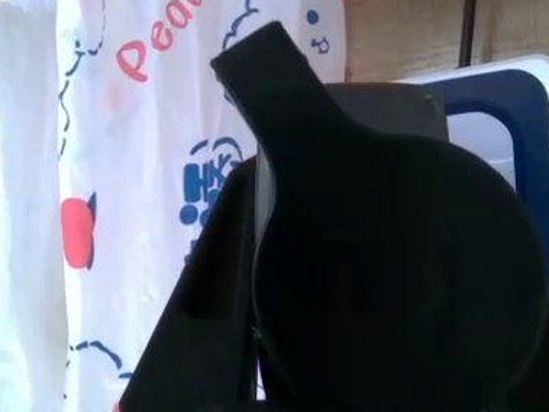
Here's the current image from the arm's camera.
Compute the depth of the point at x=546, y=41 in camera coordinates. In millimeters, please. Roughly is fine. Return JSON.
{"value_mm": 167}
Depth estimate for the point at x=158, y=141, please. In millimeters, please. Roughly is fine. Return JSON.
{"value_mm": 200}
What's the depth to the point at x=74, y=269, in millimeters? Roughly is fine. Return JSON.
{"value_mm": 189}
Farther one, the point at x=7, y=95 or the point at x=430, y=54? Return JSON.
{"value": "point at x=7, y=95"}
Tell me the distance from the camera to the point at x=491, y=15. In millimeters, please. Roughly is fine. Return JSON.
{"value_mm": 180}
Roughly how far is the point at x=546, y=41 from the point at x=7, y=95 in the actual scene, in millimeters? Roughly is fine. Return JSON.
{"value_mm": 274}
Does the point at x=41, y=183 sit beyond the 100 mm mark from the camera? Return JSON.
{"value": true}
Kindly provide the distance between the point at x=41, y=183 and the point at x=430, y=54. In millimeters, please. Roughly is fine. Return JSON.
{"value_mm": 226}
